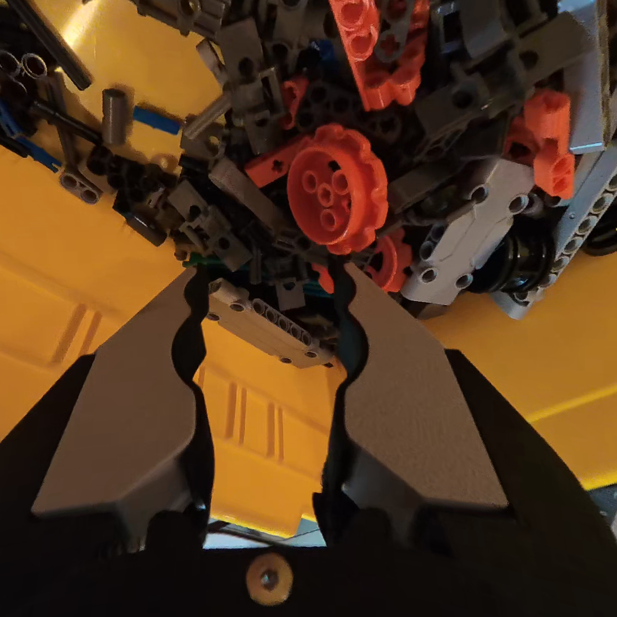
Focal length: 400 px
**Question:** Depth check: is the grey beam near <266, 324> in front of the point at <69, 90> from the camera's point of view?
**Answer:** no

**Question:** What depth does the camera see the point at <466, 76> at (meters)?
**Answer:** It's roughly 0.105 metres from the lens.

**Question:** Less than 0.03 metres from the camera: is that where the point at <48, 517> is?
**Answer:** no

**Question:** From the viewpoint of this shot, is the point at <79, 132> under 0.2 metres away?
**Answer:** yes

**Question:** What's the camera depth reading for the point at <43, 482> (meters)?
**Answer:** Estimated at 0.062 metres.

